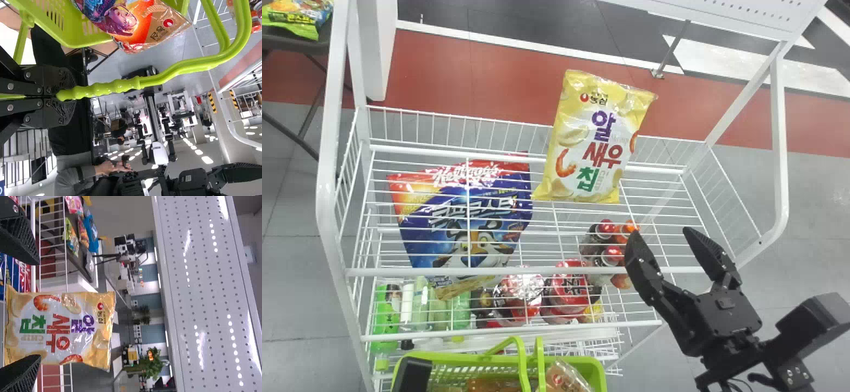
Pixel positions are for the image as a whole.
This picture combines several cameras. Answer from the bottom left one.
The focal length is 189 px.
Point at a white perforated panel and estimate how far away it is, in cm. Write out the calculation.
Pixel: (207, 315)
Edge pixels: (166, 316), (255, 303)
Size in pixels = sqrt((255 - 166)^2 + (316 - 303)^2) = 90 px
Physical size ≈ 19.2 cm
Depth = focal length * physical size / size in pixels = 189 * 19.2 / 90 = 40.3 cm
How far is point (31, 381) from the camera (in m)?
0.14
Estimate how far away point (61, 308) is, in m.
0.39
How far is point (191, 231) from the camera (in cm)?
44.5
